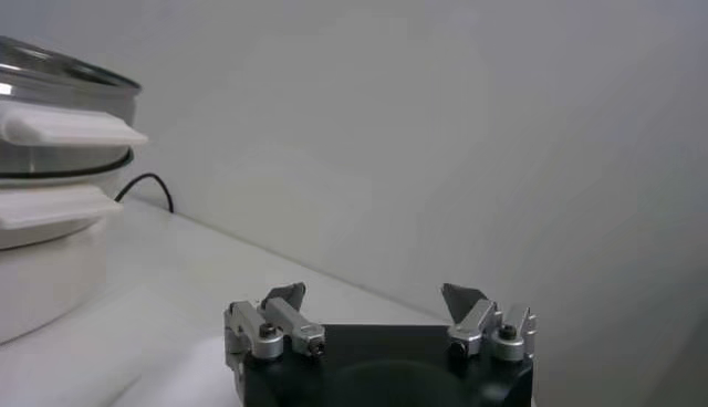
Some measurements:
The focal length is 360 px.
- Could you tell me how far apart point (405, 142) and point (611, 104) really are in millimetres?
- Roughly 280 mm
- please estimate depth for point (388, 362)
(in millimetres)
- Roughly 141 mm
- I'd like to know the distance between point (680, 298) and point (537, 306). (in millimetres)
- Roughly 190 mm
- Taking depth into account, what's the distance between point (388, 362) and point (28, 82) in millimetres?
- Roughly 280 mm
